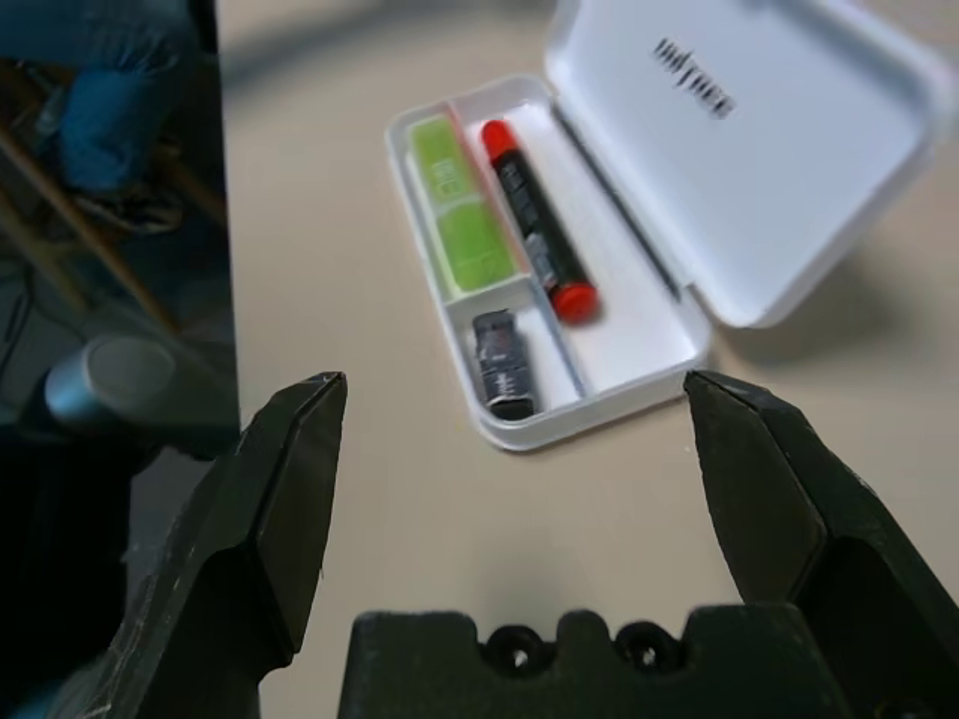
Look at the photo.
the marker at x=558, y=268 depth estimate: 22 cm
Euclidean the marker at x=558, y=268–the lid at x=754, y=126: 8 cm
